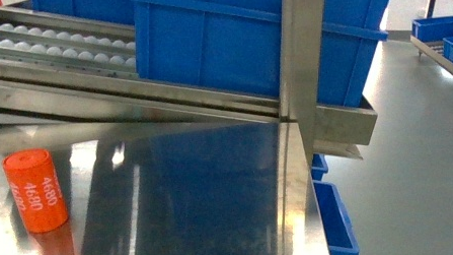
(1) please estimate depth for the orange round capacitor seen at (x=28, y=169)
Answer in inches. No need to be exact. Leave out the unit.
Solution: 16
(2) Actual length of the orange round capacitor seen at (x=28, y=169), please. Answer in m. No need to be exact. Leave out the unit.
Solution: 0.09
